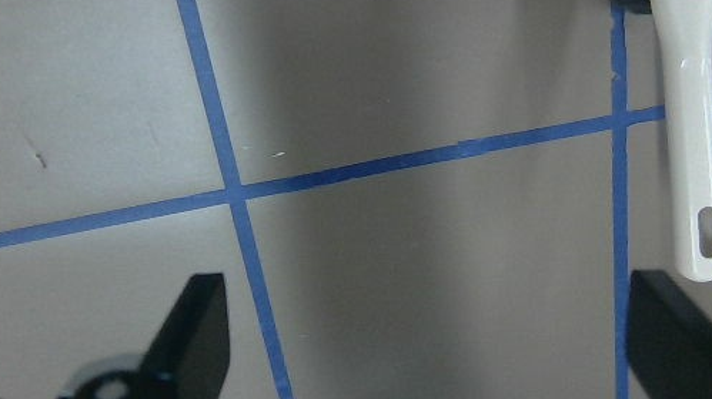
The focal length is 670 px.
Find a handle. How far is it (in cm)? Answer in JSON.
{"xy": [698, 215], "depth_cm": 35.0}
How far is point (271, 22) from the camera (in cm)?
36.7
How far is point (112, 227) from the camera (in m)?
0.401
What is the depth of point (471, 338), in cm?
46.1
